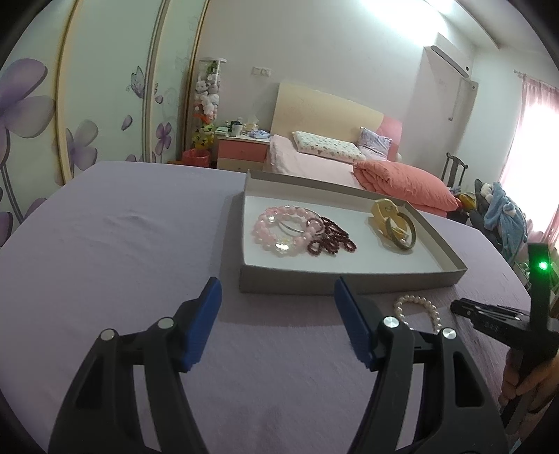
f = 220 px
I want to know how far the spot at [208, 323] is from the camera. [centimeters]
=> From the viewpoint of this photo, the spot at [208, 323] is 8.5 cm away.
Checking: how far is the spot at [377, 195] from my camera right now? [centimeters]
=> The camera's distance to the spot at [377, 195] comes out to 37.5 cm.
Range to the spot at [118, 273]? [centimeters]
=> The spot at [118, 273] sits 16.0 cm from the camera.
